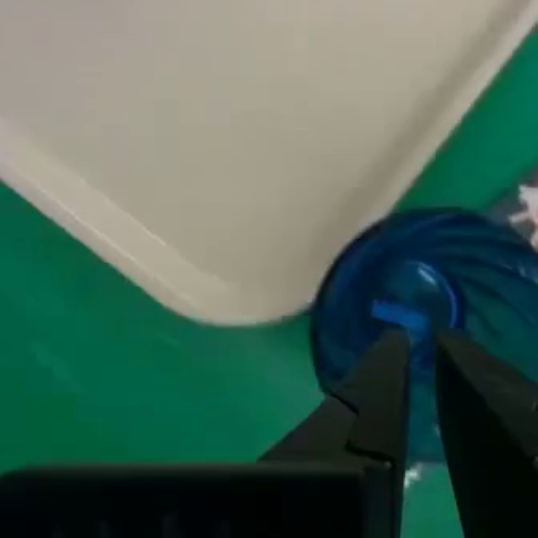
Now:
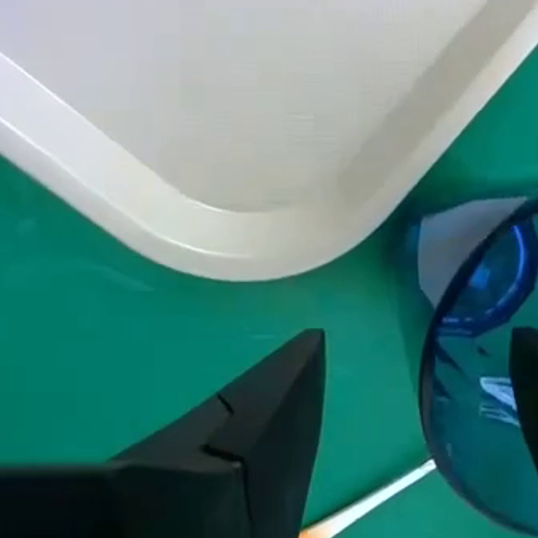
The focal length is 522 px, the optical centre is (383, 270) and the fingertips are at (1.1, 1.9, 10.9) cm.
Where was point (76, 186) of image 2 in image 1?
[129, 264]
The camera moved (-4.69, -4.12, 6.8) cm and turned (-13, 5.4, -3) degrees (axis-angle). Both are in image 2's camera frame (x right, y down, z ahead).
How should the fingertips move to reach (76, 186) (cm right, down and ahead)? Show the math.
In image 1: (129, 264)
Lens distortion: small
Corrected for the turn = (129, 264) rotated by (13, -5.4, 3) degrees = (59, 123)
Parallax in y = 123 - 186 = -63 px
Pixels from centre = 123 - 270 = -147 px
Depth = (focal length * move down - pixels from centre * move ahead) / parallax = (522 * (-4.12) - (-147) * 6.8) / (-63) = (-2150.64 - (-999.6)) / (-63) = -1151.04 / (-63) = 18.3 cm
Right of the camera = (x - centre x) * depth / focal length = (76 - 383) * 18.3 / 522 = -10.8 cm
Down from the camera = (y - centre y) * depth / focal length = (186 - 270) * 18.3 / 522 = -2.9 cm
From the fingertips = (right, down, depth) - fingertips = (-10.8, -2.9, 18.3) - (1.1, 1.9, 10.9) = (-11.9, -4.8, 7.4) cm
Between the fingers? no
